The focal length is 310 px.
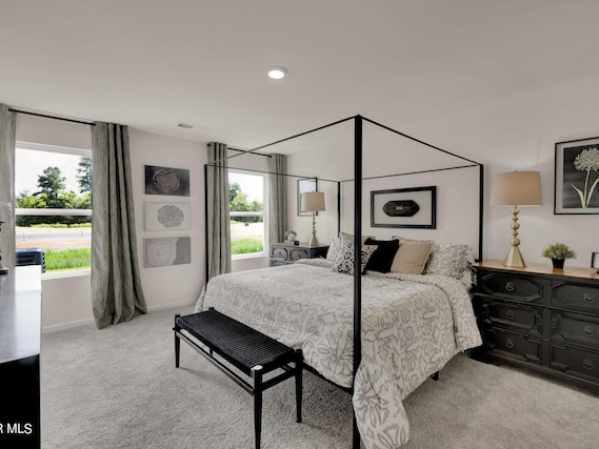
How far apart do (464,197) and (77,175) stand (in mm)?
4575

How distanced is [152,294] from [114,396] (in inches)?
85.6

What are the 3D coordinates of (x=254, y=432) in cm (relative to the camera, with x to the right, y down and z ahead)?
(-27, 126, 190)

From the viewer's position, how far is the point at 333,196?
4851 mm

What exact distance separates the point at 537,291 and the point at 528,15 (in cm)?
197

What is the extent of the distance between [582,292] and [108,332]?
4534mm

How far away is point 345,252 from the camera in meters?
3.25

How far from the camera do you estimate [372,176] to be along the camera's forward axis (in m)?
4.25

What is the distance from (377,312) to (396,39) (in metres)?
1.77

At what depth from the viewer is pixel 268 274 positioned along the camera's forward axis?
3135 mm

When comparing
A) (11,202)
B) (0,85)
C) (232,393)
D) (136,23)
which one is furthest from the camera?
(11,202)

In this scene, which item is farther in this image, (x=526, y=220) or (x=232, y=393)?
(x=526, y=220)

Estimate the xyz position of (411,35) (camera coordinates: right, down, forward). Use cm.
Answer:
(71, -120, 193)

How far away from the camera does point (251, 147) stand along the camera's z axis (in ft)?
16.7

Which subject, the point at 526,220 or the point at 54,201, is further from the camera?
the point at 54,201

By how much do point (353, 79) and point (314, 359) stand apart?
7.12 ft

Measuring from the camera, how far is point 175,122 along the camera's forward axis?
381 centimetres

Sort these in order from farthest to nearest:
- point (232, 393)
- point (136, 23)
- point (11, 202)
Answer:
point (11, 202)
point (232, 393)
point (136, 23)

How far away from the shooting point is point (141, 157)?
4.24 meters

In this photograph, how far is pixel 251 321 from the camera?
2476 millimetres

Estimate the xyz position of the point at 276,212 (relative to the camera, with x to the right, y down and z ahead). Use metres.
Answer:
(-0.39, -0.20, 5.47)

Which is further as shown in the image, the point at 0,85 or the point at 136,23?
the point at 0,85

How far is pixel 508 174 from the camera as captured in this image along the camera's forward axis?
8.55 ft
